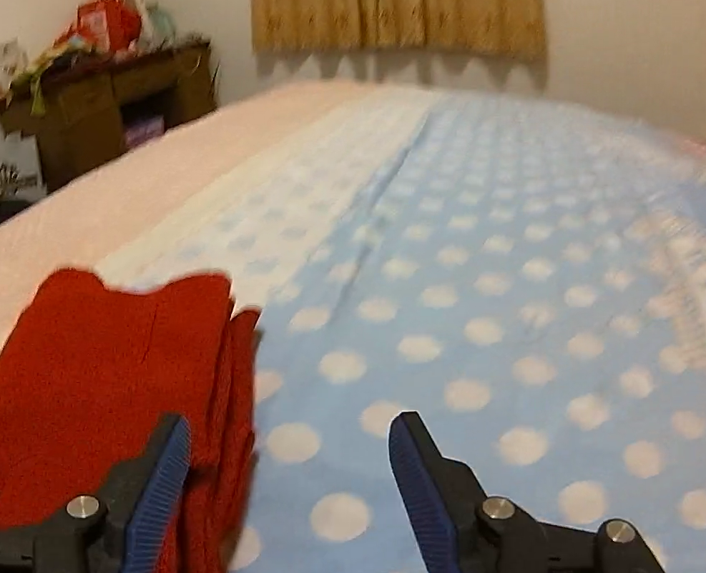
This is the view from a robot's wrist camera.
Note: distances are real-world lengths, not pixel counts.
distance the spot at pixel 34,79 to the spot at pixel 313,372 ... 1.85 m
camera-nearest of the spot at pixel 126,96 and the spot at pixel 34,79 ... the spot at pixel 34,79
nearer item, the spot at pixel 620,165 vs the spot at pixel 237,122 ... the spot at pixel 620,165
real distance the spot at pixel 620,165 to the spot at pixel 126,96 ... 1.95 m
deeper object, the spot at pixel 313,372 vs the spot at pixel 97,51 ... the spot at pixel 97,51
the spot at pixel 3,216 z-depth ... 1.48 m
